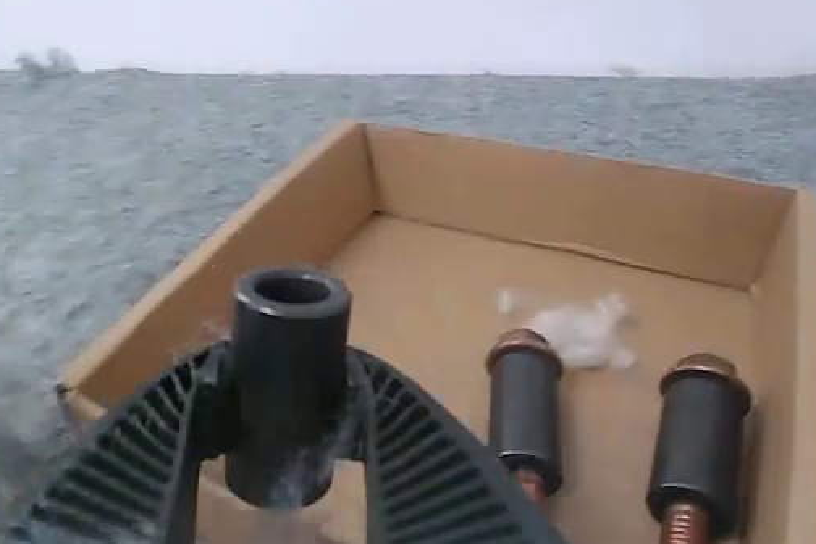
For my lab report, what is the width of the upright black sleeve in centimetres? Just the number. 1.7
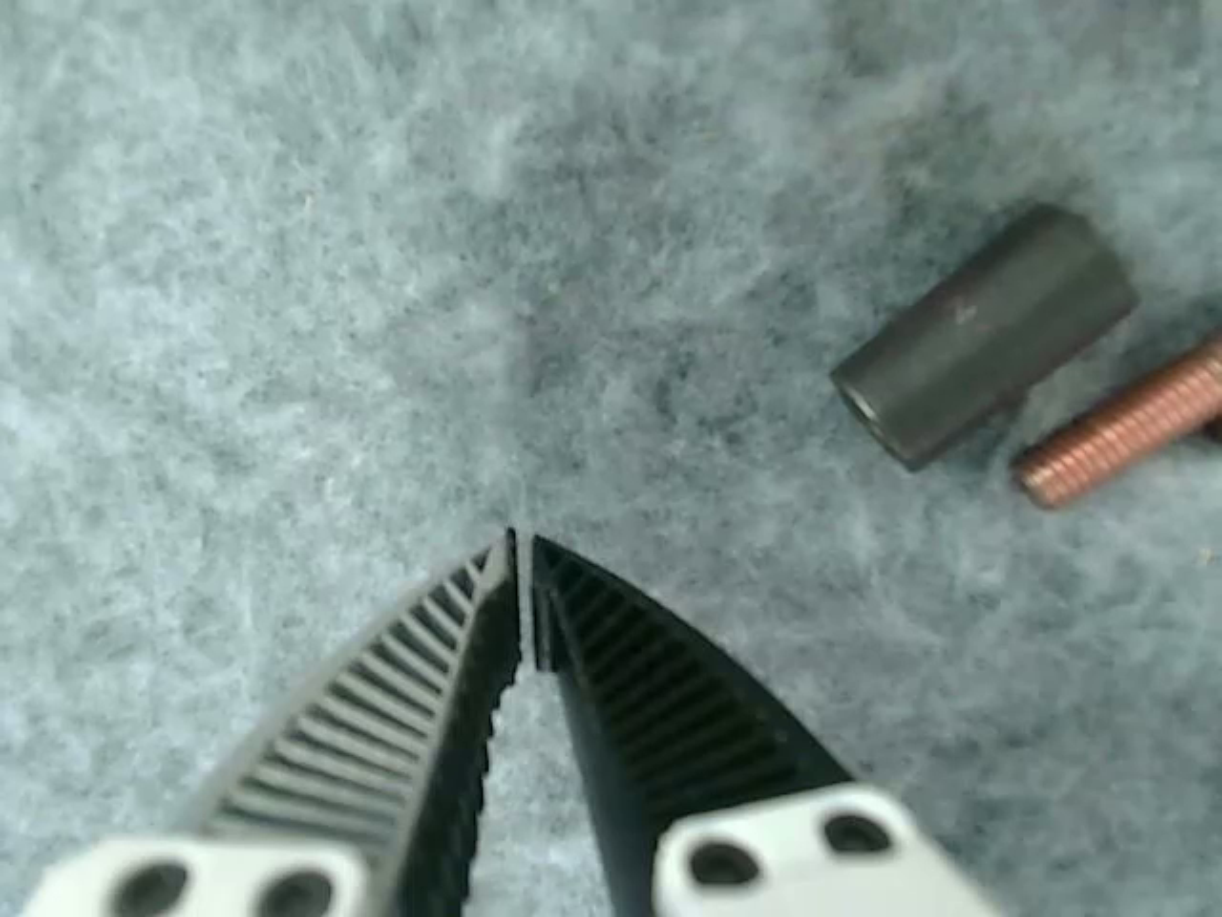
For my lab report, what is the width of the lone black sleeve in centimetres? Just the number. 1.7
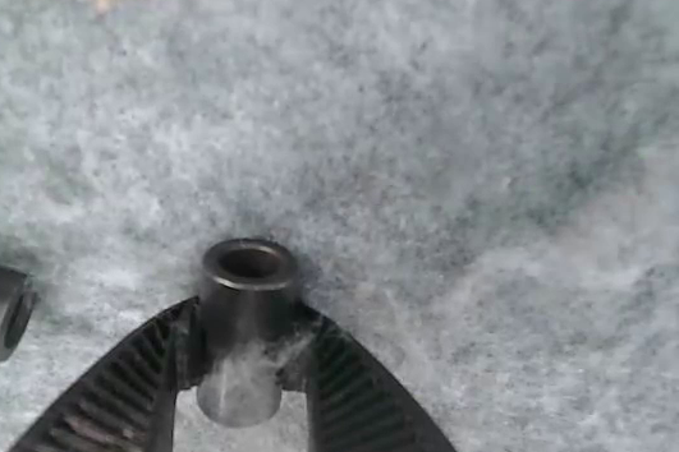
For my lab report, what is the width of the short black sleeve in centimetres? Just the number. 2.1
